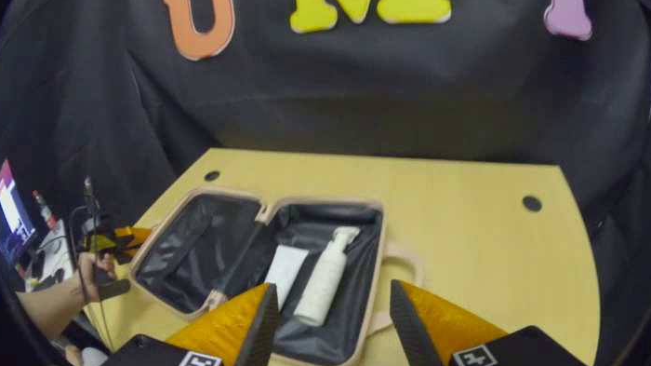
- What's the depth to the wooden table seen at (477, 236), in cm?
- 52.0 cm
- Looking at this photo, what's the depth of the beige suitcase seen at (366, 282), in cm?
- 45.1 cm
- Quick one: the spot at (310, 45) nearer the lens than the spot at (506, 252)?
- Nope
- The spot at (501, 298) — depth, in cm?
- 40.7 cm
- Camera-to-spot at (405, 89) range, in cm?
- 65.0 cm
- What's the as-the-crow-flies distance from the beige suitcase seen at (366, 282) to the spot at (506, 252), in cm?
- 26.6 cm
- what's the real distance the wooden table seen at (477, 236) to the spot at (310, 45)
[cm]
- 58.5 cm
